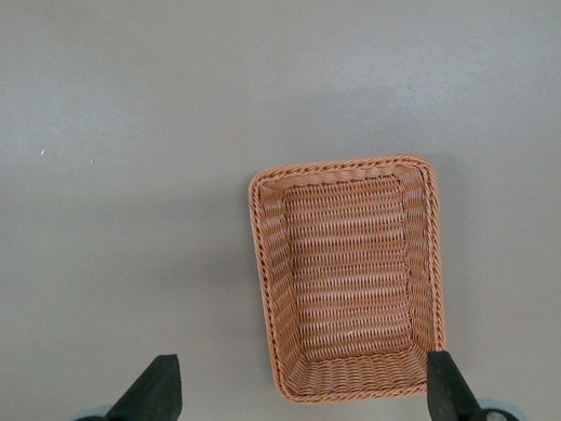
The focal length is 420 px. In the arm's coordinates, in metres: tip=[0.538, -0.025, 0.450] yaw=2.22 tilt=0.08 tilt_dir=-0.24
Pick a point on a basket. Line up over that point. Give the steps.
Basket: pixel (347, 232)
Spot straight below the gripper: (341, 197)
Gap right in the picture ≈ 0.009 m
Gap up in the picture ≈ -0.051 m
Picture right, in the arm's axes = (cos(yaw), sin(yaw)) = (cos(2.22), sin(2.22)) = (-0.605, 0.797)
Picture up, in the arm's axes = (-sin(yaw), cos(yaw)) = (-0.797, -0.605)
Move = gap right * picture right + gap up * picture up = 0.009 * (-0.605, 0.797) + (-0.051) * (-0.797, -0.605) = (0.035, 0.038) m
Goal = tip + move = (0.538, -0.025) + (0.035, 0.038) = (0.573, 0.013) m
Distance to move = sqrt(0.035^2 + 0.038^2) = 0.052 m
Already lined up (within 0.02 m)? 0.052 >= 0.02, so no
